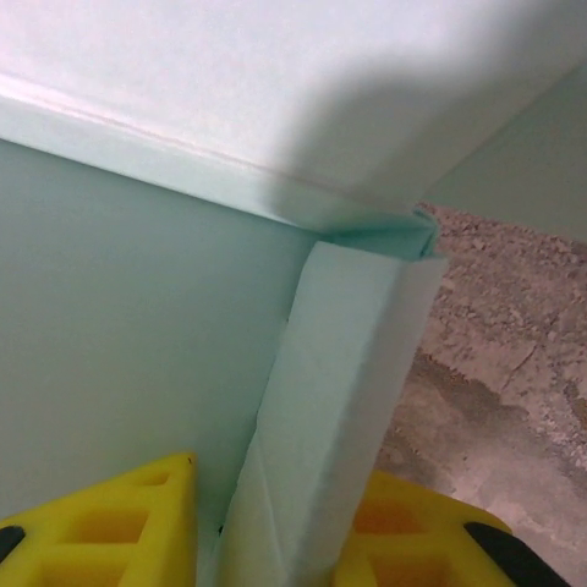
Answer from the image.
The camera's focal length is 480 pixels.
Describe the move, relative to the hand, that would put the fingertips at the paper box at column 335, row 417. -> Right: 0.4 in, up: 1.5 in, back: 1.1 in
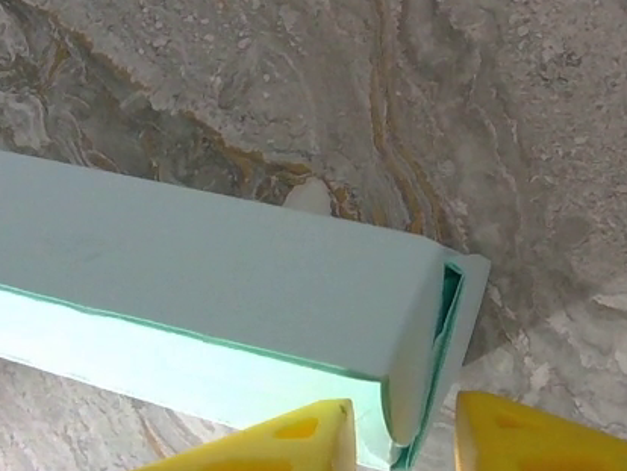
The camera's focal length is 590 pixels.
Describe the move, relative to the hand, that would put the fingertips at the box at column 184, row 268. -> Left: 1.4 in, up: 0.8 in, forward: 0.5 in
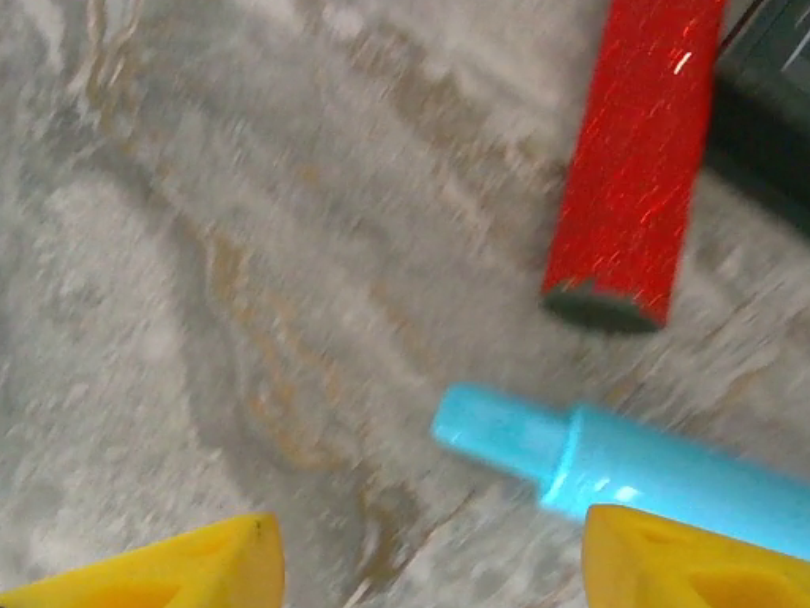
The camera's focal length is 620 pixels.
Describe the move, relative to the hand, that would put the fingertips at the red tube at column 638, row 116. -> Right: 2.5 in, up: 1.7 in, forward: 4.9 in
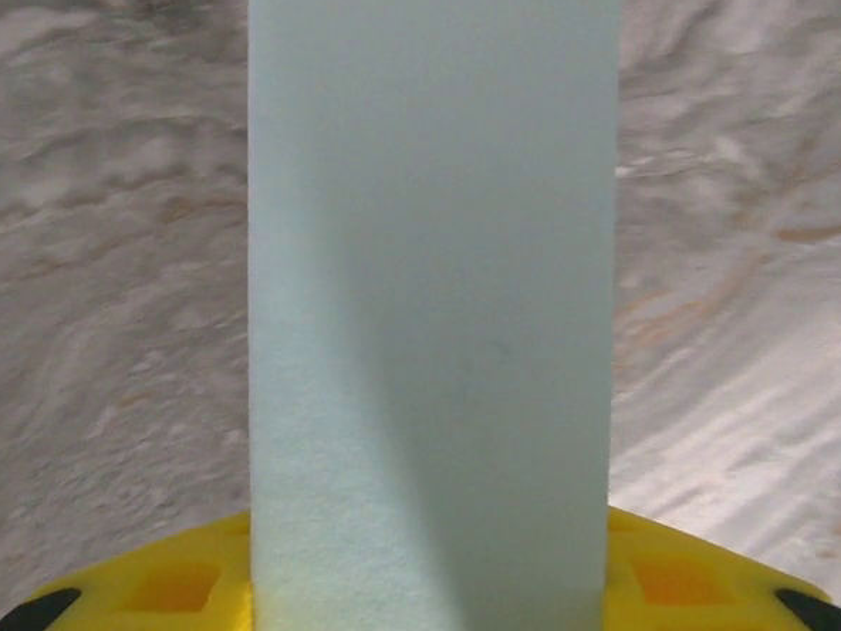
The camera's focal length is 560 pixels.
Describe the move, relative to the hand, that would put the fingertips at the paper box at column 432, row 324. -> Right: 0.0 in, up: 1.8 in, back: 0.5 in
